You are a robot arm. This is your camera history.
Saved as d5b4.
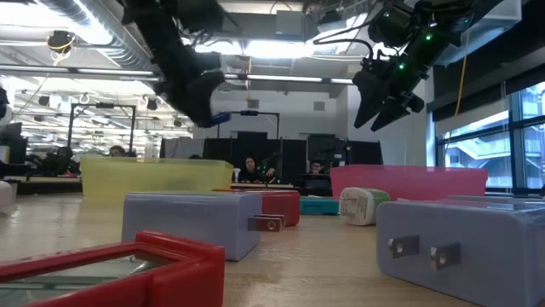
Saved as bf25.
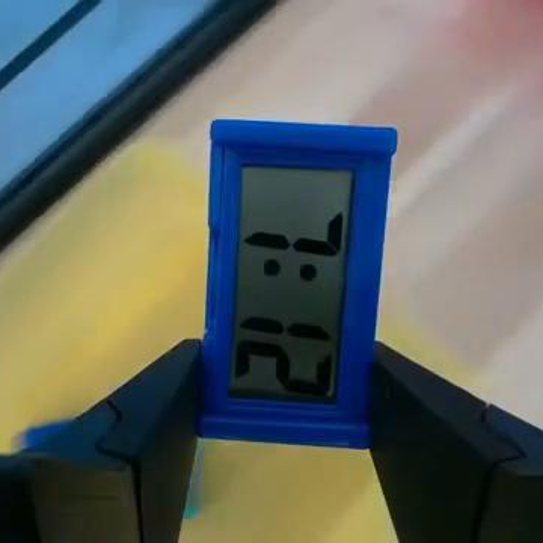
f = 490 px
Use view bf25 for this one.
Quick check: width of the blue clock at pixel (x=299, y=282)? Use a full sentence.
A grasp on the blue clock at pixel (x=299, y=282) requires a jaw opening of about 3.3 cm.
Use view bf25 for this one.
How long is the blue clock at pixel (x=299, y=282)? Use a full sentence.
End to end, the blue clock at pixel (x=299, y=282) spans about 6.0 cm.
